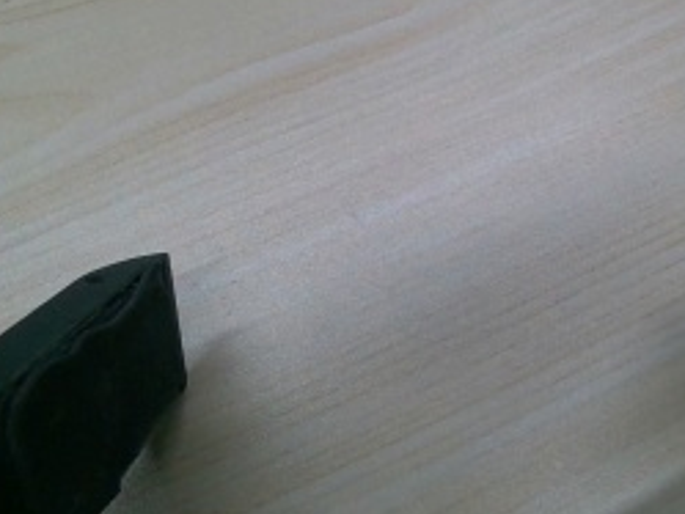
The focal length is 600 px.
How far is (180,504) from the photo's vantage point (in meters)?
0.09

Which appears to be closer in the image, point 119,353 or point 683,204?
point 119,353

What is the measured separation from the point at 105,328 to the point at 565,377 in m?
0.07

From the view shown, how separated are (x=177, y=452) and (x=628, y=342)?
7.5cm

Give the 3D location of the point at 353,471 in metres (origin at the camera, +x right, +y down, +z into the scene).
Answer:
(0.002, 0.033, 0.092)

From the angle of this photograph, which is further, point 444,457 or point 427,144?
point 427,144

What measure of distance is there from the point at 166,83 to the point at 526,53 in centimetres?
7.7

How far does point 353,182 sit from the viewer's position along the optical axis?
11.5 cm

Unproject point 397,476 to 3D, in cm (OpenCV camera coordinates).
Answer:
(0.9, 3.4, 9.1)

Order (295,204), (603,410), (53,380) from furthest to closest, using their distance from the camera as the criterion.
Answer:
1. (295,204)
2. (603,410)
3. (53,380)

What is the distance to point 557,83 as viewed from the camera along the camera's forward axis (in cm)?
12.0

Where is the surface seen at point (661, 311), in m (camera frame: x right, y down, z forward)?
(0.055, 0.009, 0.097)

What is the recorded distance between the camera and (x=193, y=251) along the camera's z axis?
0.11m

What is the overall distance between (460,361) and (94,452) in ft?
0.18

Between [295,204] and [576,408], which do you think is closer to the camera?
[576,408]

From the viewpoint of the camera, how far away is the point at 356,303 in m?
0.10

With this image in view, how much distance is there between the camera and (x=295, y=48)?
5.19 inches

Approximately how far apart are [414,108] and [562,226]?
3.9cm

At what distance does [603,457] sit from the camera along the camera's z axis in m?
0.09

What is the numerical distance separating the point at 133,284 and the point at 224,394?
29 mm

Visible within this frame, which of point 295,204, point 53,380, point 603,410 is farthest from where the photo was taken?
point 295,204

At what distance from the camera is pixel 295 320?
0.342 ft

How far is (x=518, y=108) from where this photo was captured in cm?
11.9
